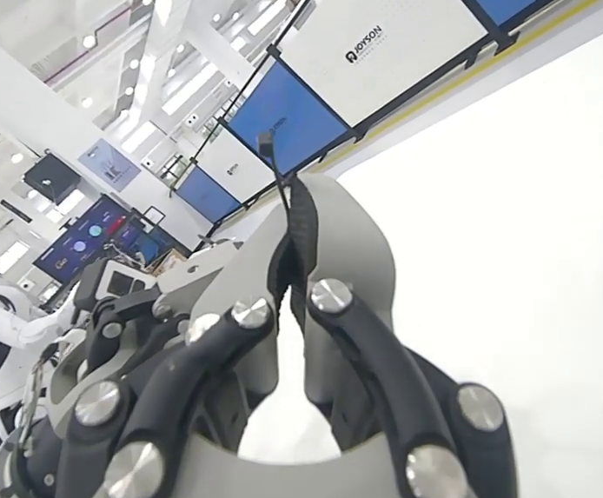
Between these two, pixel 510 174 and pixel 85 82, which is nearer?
pixel 510 174

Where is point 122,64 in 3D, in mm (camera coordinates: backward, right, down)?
(-6573, -3125, -3323)

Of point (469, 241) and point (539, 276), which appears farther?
point (469, 241)

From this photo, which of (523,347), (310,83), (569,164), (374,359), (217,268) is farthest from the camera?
(310,83)

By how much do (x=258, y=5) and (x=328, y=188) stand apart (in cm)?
782.1

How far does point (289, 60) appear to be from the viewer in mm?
3041

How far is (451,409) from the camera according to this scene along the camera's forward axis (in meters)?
0.07

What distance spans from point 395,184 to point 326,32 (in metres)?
2.57

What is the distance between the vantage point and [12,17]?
17.056 ft

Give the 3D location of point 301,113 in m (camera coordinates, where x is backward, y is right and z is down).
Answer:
(-3.443, 0.029, -1.261)

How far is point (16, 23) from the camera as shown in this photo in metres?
5.29

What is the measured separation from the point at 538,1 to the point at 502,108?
211.2 centimetres

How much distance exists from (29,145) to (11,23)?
6.639ft

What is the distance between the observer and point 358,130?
324.0cm

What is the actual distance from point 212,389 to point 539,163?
0.37 m

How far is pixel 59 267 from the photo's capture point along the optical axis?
465.7 centimetres

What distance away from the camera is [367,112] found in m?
3.06

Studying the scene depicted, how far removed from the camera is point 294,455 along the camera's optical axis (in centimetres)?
35.2

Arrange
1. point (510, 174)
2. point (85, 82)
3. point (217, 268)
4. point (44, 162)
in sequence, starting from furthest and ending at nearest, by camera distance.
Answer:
point (85, 82) → point (44, 162) → point (510, 174) → point (217, 268)

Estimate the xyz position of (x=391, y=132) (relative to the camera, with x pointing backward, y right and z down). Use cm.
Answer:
(-271.0, 66.2, -85.1)

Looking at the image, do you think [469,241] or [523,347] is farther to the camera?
[469,241]

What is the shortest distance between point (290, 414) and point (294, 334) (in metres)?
0.12

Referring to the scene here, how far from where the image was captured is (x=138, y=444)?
64 mm
